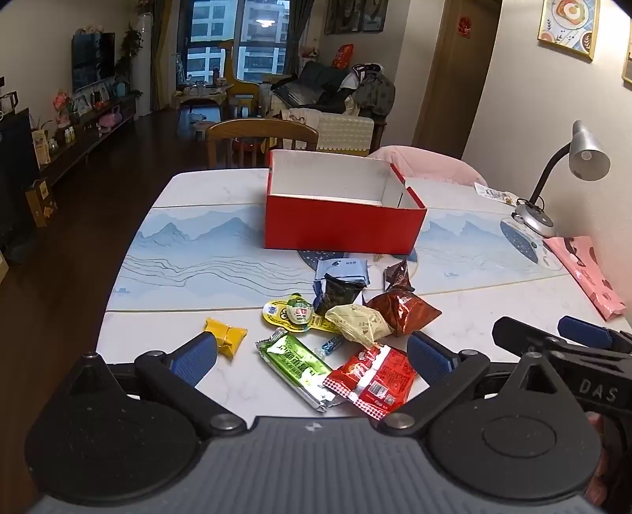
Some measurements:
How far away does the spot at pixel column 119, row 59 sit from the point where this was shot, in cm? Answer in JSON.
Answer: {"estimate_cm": 275.9}
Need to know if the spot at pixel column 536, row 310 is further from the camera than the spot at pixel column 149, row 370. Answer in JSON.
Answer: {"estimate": true}
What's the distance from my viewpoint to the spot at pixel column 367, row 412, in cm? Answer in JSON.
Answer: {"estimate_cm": 28.7}
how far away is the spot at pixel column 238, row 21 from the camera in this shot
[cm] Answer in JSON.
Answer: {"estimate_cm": 345.1}
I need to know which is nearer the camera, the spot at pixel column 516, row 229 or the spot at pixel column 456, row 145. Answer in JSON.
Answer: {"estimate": "spot at pixel column 516, row 229"}
